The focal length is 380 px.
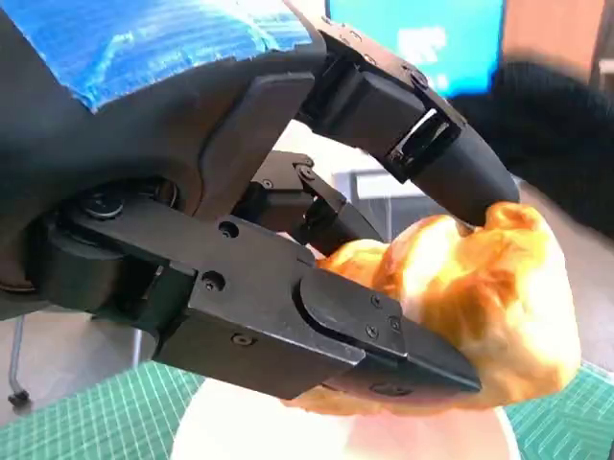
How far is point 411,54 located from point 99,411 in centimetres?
101.9

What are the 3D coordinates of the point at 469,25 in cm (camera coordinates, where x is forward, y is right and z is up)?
(95.4, 41.9, 53.1)

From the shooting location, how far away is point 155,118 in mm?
56

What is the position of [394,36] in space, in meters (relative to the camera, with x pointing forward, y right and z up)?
(0.969, 0.231, 0.508)

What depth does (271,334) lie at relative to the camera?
0.065 meters

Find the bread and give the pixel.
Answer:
(489, 297)

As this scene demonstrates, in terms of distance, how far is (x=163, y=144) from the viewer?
0.199 ft

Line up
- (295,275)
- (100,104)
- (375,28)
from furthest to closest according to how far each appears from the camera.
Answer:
(375,28) → (295,275) → (100,104)

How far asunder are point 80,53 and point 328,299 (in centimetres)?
5.7

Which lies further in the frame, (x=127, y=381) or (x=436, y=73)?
(x=436, y=73)

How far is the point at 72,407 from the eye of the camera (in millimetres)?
381

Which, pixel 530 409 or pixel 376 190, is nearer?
pixel 530 409

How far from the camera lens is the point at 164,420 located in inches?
14.11

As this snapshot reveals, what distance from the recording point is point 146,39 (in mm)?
54

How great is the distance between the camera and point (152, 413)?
367 mm

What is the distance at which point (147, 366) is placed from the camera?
0.426 m

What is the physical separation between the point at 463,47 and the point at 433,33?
91mm

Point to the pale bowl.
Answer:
[240, 436]
